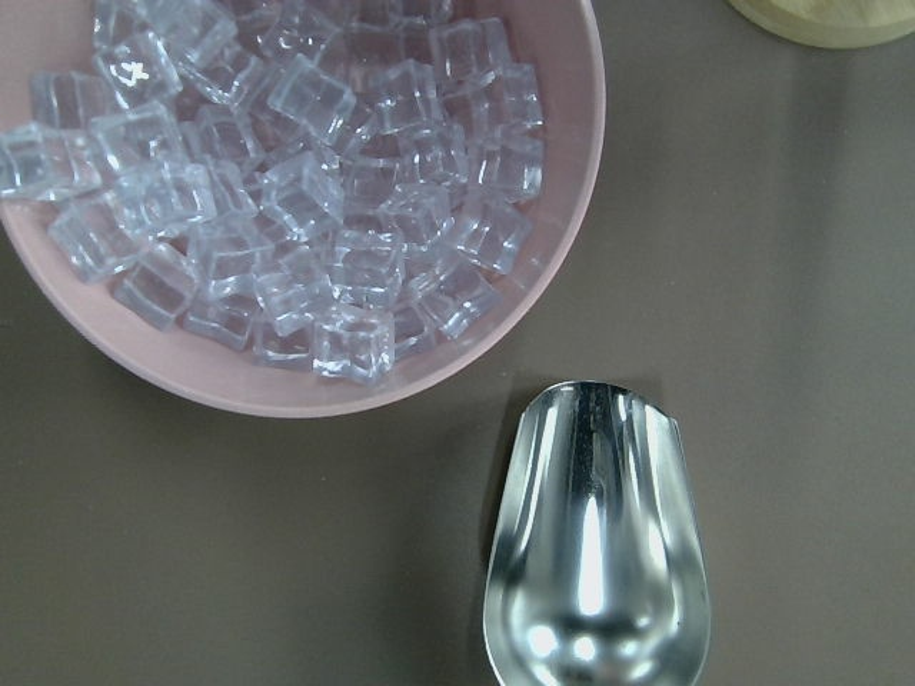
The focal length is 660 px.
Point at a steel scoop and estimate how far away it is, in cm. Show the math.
Location: (594, 545)
Opposite edges: (493, 533), (698, 533)
Apparent size = 698 - 493 = 205 px
True size ~ 9.2 cm
Distance = focal length * true size / apparent size = 660 * 9.2 / 205 = 29.6 cm
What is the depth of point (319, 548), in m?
0.321
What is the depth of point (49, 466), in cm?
31.6
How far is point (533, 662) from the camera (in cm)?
29.1
